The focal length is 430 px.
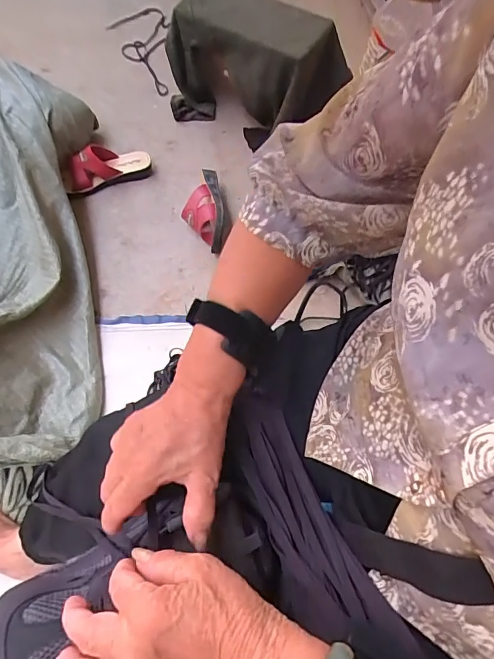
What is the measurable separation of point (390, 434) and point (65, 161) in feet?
3.38

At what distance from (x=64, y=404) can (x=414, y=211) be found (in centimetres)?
70.1

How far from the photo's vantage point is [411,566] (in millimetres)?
296

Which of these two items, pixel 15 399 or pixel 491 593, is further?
pixel 15 399

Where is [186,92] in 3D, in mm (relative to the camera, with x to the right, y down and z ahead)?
(-183, -717, 1304)

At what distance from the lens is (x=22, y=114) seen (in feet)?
3.20

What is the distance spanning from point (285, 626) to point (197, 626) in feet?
0.17

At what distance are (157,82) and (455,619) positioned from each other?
61.75 inches

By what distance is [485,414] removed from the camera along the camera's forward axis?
194 mm

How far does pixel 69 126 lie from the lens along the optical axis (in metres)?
1.05

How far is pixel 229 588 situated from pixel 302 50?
3.960 feet

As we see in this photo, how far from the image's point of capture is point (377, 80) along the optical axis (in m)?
0.26

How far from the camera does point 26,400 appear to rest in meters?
0.74

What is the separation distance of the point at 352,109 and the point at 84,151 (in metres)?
0.93

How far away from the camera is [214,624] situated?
9.62 inches

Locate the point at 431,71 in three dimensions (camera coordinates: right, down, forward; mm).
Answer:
(99, -138, 231)

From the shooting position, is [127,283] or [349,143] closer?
[349,143]

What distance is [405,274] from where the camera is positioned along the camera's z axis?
0.23m

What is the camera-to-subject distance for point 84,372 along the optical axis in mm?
819

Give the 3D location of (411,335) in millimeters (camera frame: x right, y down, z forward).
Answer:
(86, 3, 224)

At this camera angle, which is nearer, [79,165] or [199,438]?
[199,438]

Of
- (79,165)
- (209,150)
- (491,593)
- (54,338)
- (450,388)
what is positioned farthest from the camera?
(209,150)

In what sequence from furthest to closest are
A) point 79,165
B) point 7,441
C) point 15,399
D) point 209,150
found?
point 209,150 > point 79,165 > point 15,399 > point 7,441
